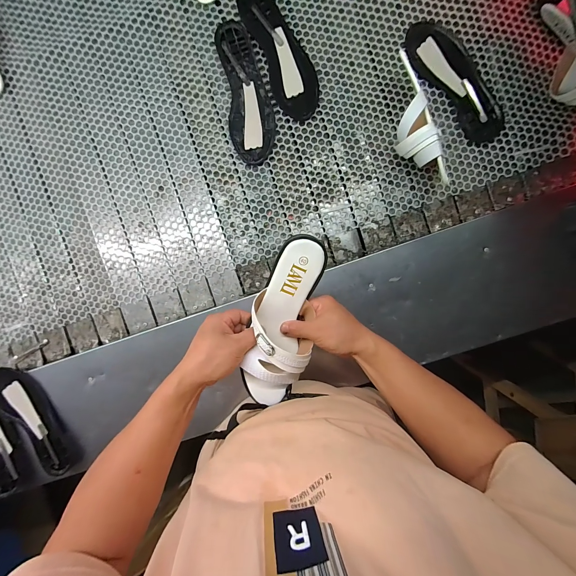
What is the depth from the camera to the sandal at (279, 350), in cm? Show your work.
Opposite edges: (299, 235), (267, 406)
Physical size across the line of sight ≈ 23.6 cm
Size in the image = √((299 − 267)² + (406 − 235)²) = 174 px
Focal length ≈ 270 px
Distance from the camera = focal length × physical size / size in the image = 270 × 23.6 / 174 = 36.6 cm
